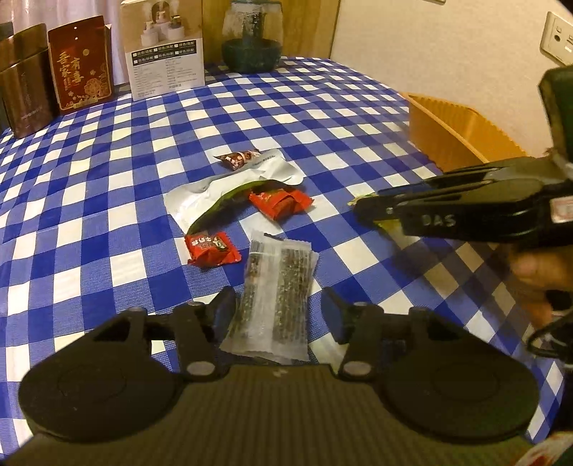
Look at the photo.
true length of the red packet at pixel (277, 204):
1.9 in
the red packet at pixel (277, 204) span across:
1.0 in
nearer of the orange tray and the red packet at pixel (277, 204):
the red packet
